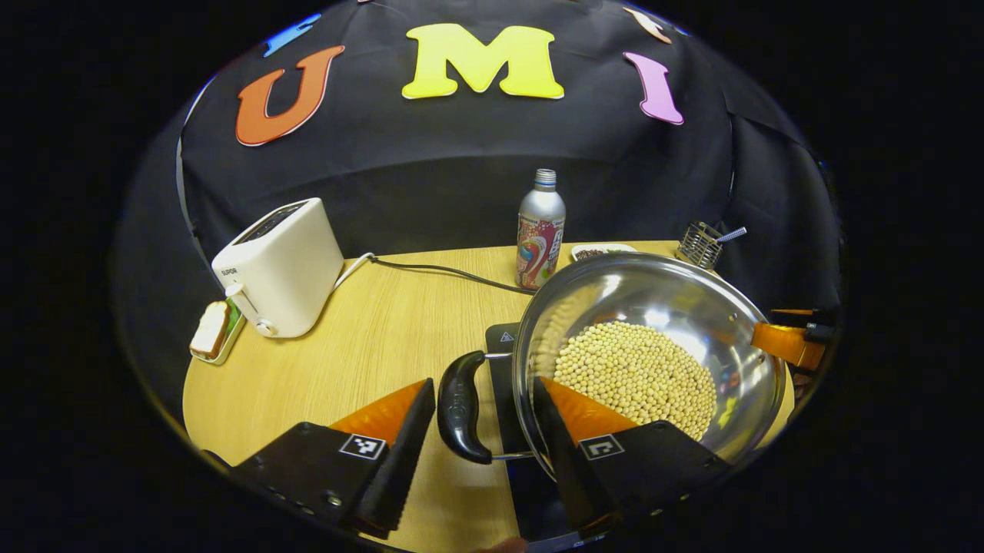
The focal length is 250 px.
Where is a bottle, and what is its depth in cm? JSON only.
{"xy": [541, 208], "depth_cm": 25.5}
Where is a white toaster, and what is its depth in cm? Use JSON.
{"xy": [278, 266], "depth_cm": 21.0}
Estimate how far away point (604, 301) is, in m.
0.21
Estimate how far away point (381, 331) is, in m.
0.28
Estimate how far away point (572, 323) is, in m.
0.20
